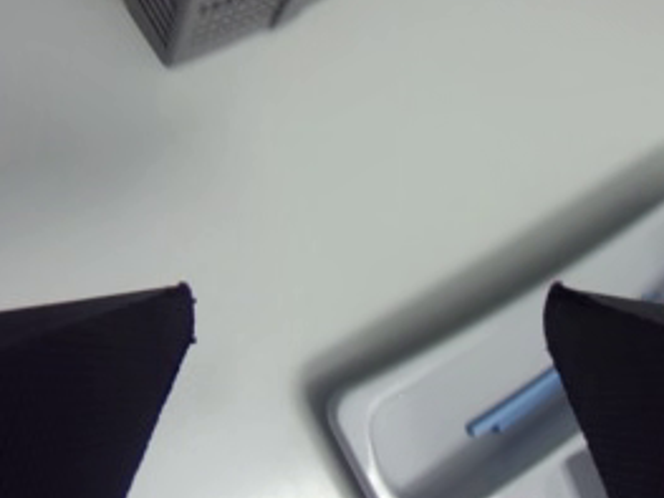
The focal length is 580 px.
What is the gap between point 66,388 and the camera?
6.9 centimetres

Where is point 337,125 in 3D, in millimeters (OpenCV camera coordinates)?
(3, -67, 309)

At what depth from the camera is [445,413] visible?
29.7 cm

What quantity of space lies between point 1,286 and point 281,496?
162mm

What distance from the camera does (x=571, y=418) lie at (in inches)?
11.50

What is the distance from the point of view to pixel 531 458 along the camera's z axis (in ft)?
0.900

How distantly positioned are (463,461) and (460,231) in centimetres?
13.1

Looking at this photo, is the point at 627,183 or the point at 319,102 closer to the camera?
the point at 319,102

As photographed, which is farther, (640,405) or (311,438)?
(311,438)

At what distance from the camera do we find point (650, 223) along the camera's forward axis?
310 millimetres

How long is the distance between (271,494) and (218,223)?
0.439 feet

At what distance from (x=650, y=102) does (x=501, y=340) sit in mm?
262

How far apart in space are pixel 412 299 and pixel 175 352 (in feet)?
0.701

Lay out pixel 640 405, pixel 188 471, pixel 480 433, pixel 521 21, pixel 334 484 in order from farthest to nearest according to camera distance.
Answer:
pixel 521 21, pixel 480 433, pixel 334 484, pixel 188 471, pixel 640 405

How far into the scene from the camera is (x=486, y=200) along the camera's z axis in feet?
1.099

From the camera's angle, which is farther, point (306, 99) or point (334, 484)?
point (306, 99)

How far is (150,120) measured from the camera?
27.2 centimetres

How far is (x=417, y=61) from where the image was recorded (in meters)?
0.337

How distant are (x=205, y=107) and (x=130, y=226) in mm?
73

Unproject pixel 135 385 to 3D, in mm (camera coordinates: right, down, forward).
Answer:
(-32, 23, 88)

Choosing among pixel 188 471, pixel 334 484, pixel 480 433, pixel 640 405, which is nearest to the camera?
pixel 640 405

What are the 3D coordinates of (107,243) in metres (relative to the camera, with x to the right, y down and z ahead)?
(-0.105, 0.000, 0.255)

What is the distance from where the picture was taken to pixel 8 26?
0.251 metres
